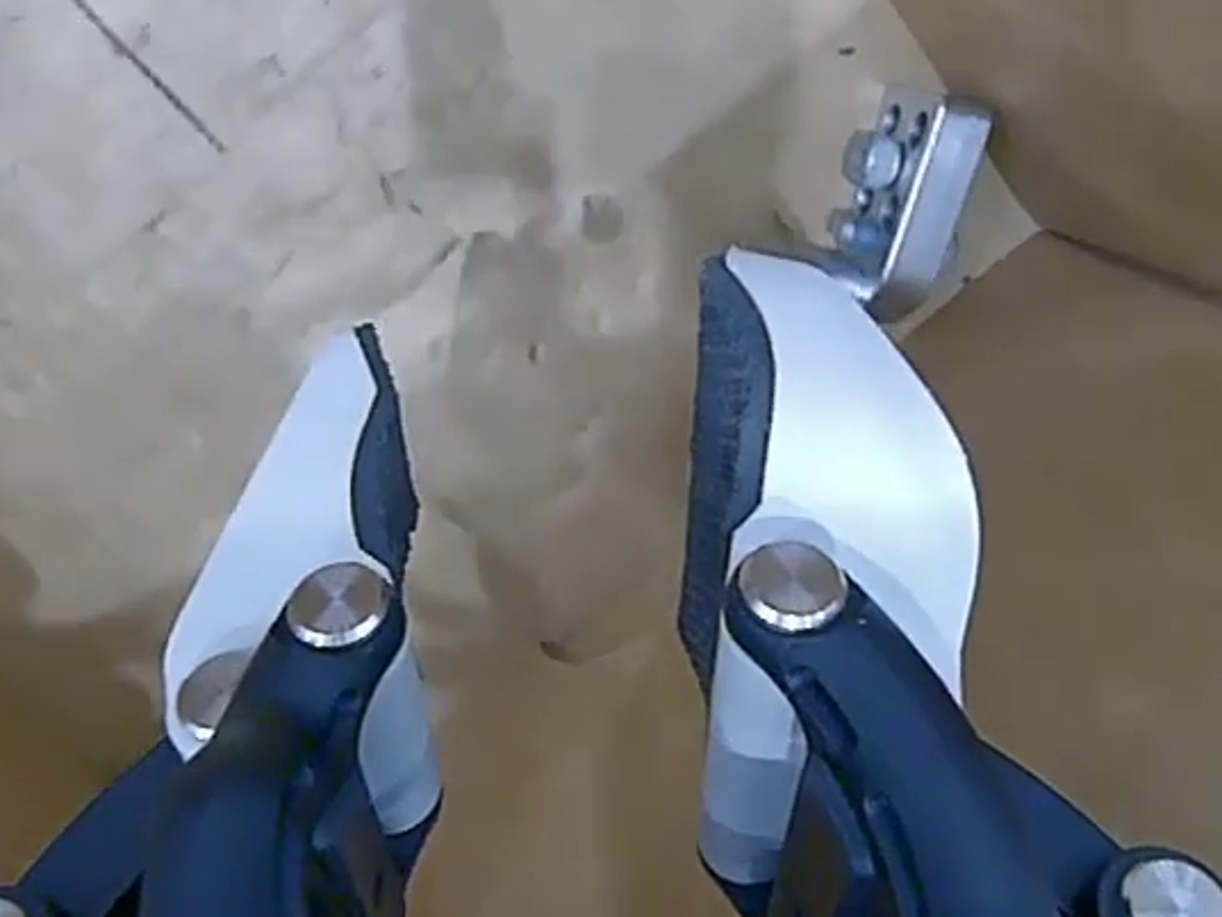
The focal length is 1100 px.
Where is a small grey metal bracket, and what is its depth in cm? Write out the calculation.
Pixel: (906, 187)
Endpoints: (848, 186), (959, 222)
Size in the image = √((959 - 848)² + (222 - 186)²) = 117 px
Real size ≈ 2.3 cm
Depth = focal length × real size / size in the image = 1100 × 2.3 / 117 = 21.6 cm
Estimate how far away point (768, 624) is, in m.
0.083
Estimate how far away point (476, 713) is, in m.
0.234
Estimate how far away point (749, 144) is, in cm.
21.3
